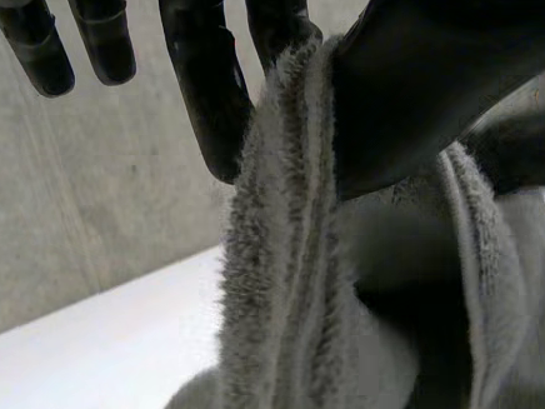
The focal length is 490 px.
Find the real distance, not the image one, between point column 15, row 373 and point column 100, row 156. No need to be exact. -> 0.29 m
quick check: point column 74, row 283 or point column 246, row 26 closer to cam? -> point column 74, row 283
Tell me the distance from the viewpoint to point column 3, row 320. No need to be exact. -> 0.61 m
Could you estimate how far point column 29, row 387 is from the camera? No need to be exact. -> 0.47 m
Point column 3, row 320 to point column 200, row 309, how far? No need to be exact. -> 0.26 m
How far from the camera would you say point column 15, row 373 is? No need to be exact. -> 0.51 m
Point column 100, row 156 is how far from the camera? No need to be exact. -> 0.66 m
